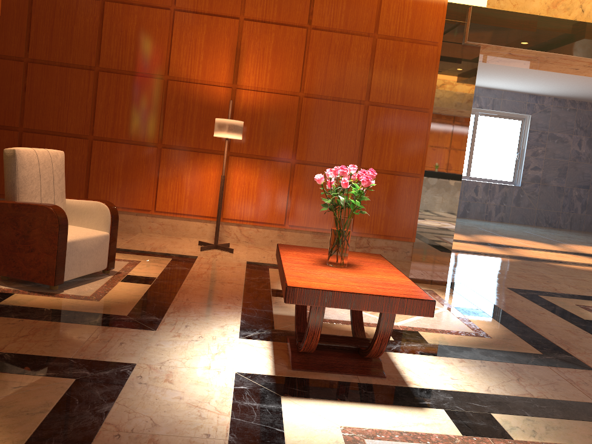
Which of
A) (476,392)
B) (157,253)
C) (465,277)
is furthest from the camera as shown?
(465,277)

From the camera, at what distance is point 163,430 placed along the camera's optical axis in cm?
217

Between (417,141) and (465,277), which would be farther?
(417,141)

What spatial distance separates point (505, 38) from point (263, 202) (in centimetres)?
352

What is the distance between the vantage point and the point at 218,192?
21.1 feet

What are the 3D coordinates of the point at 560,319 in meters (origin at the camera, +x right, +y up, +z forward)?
(2.29, -0.84, 4.71)

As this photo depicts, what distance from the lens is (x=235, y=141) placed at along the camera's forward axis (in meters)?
6.38

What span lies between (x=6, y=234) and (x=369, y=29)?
178 inches

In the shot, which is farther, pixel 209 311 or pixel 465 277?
pixel 465 277

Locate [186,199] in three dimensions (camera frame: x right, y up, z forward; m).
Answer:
(-1.32, 0.27, 6.43)

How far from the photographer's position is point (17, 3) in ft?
19.7

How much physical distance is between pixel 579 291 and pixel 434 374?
3.82 m

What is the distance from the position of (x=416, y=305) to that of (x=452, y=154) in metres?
4.43

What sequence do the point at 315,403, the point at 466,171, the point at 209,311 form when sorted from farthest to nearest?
the point at 466,171 → the point at 209,311 → the point at 315,403

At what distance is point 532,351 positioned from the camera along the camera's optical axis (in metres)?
3.75

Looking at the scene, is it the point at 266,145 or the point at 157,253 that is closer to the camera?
the point at 157,253

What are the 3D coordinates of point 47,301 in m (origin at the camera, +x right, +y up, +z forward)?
(-1.64, -0.52, 3.57)

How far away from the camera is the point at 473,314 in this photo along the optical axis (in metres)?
4.55

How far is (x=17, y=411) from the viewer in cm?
218

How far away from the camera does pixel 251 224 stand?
6.54m

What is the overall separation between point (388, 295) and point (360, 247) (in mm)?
4135

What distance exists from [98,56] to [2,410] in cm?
493

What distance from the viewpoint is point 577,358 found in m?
3.69
